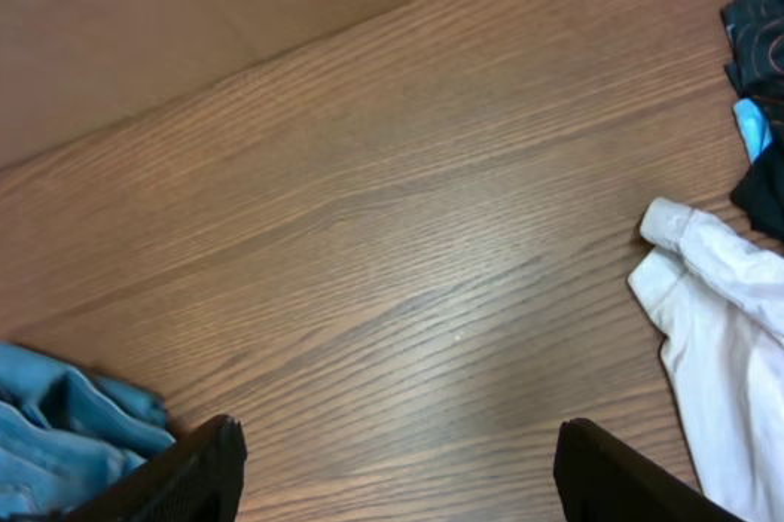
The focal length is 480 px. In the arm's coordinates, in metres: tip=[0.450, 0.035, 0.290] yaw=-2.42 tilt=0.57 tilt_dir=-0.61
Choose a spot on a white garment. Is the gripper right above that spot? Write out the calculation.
White garment: pixel (765, 317)
Spot straight below the gripper: (456, 354)
Gap right in the picture ≈ 0.201 m
Gap up in the picture ≈ 0.028 m
Picture right, in the arm's axes = (cos(yaw), sin(yaw)) = (cos(-2.42), sin(-2.42)) = (-0.751, -0.661)
Picture up, in the arm's axes = (-sin(yaw), cos(yaw)) = (0.661, -0.751)
Move = gap right · picture right + gap up · picture up = 0.201 · (-0.751, -0.661) + 0.028 · (0.661, -0.751) = (-0.132, -0.154) m
New position = tip + move = (0.450, 0.035) + (-0.132, -0.154) = (0.318, -0.119) m
Distance to move = √((-0.132)² + (-0.154)²) = 0.203 m
Lined up (within 0.02 m)? 0.203 ≥ 0.02, so no
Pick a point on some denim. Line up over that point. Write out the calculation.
Denim: pixel (51, 432)
Spot straight below the gripper: (456, 354)
Gap right in the picture ≈ -0.338 m
Gap up in the picture ≈ -0.069 m
Picture right, in the arm's axes = (cos(yaw), sin(yaw)) = (cos(-2.42), sin(-2.42)) = (-0.751, -0.661)
Picture up, in the arm's axes = (-sin(yaw), cos(yaw)) = (0.661, -0.751)
Move = gap right · picture right + gap up · picture up = -0.338 · (-0.751, -0.661) + (-0.069) · (0.661, -0.751) = (0.208, 0.275) m
New position = tip + move = (0.450, 0.035) + (0.208, 0.275) = (0.658, 0.310) m
Distance to move = √(0.208² + 0.275²) = 0.345 m
Lined up before moving (within 0.02 m)? 0.345 ≥ 0.02, so no
